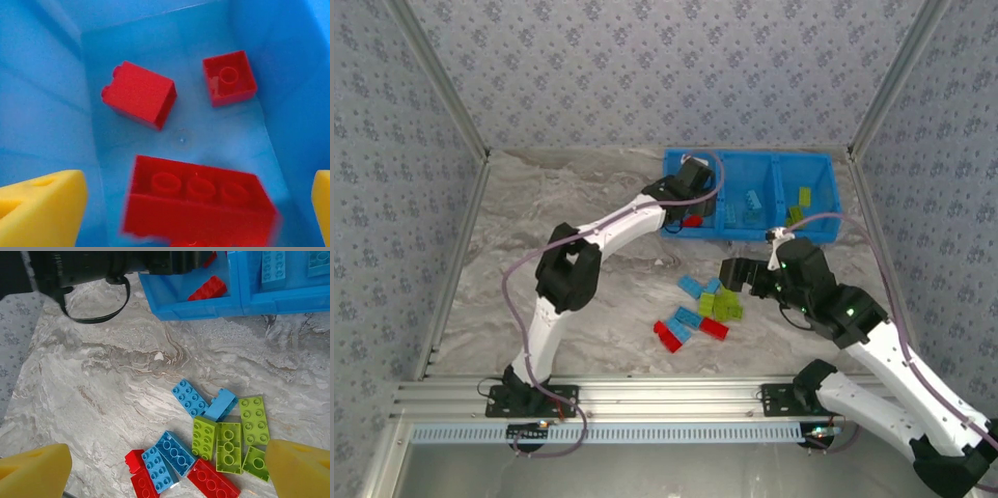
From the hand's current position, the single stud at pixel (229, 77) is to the right.
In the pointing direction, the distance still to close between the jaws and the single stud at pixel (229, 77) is 10.8 cm.
